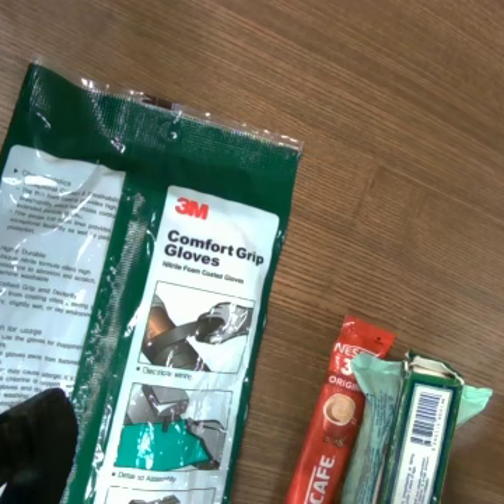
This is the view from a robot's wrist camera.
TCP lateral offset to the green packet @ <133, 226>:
left: 0.084 meters
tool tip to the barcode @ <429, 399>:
0.122 meters
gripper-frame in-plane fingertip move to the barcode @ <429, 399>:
right: 0.052 meters, down: 0.074 meters
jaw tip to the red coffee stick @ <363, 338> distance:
0.163 meters
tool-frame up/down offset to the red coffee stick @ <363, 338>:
down: 0.083 meters
